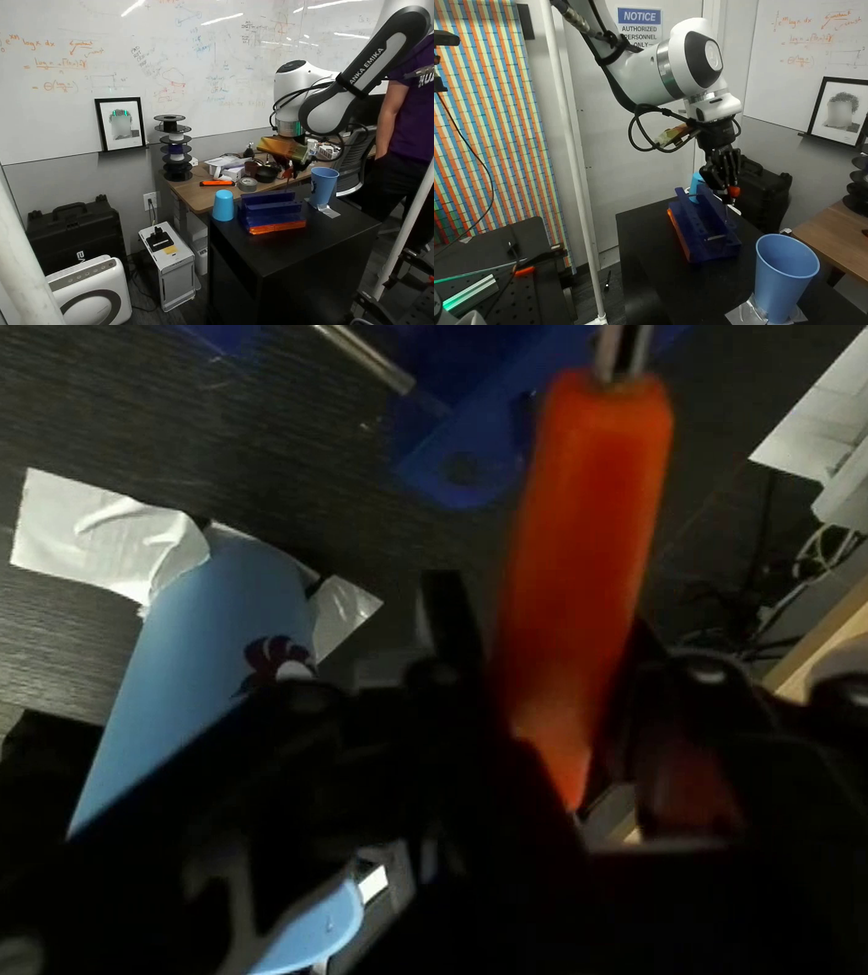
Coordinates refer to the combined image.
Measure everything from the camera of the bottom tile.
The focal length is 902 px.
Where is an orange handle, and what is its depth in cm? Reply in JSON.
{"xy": [589, 489], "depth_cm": 11.9}
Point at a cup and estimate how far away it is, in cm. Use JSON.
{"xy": [206, 635], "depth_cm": 32.0}
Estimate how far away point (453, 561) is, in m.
0.38
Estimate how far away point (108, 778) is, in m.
0.27
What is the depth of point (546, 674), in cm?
13.2
